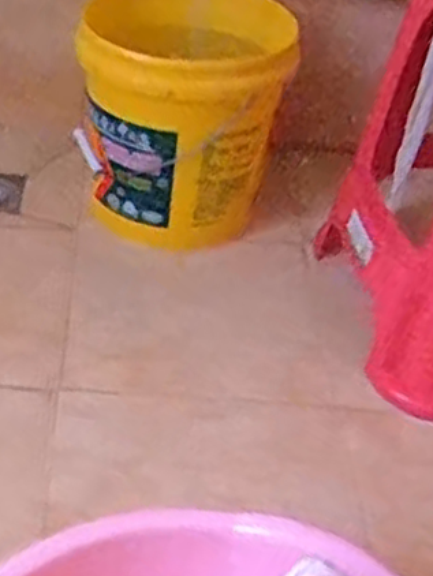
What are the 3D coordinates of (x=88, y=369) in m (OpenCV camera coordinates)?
(-0.144, 0.092, 0.984)

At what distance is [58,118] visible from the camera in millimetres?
1368

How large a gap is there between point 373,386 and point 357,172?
27.6cm

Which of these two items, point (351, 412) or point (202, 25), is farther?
point (202, 25)

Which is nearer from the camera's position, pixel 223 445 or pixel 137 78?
pixel 223 445

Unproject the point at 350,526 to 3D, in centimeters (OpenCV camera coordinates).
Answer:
(12.6, 22.6, 84.6)

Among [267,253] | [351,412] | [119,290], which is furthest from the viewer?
[267,253]

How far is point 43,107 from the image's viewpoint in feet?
4.461

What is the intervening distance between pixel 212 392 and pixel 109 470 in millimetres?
156

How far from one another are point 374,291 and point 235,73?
306 mm

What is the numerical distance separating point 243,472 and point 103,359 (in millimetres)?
224

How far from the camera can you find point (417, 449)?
93.8 centimetres

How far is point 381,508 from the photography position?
0.867 meters

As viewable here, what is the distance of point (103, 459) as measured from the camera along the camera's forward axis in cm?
85.7

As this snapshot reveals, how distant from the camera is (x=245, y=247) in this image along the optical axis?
1.199 meters

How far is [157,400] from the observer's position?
3.070ft

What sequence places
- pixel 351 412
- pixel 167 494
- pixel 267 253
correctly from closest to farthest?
pixel 167 494 < pixel 351 412 < pixel 267 253

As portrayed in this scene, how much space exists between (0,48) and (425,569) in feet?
3.124

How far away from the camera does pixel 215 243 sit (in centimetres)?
118.5

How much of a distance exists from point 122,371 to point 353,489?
0.276 meters

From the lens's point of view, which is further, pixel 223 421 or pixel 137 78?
pixel 137 78

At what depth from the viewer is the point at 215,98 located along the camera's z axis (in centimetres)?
105.2

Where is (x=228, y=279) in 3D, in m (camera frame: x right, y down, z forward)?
(0.015, -0.011, 1.153)
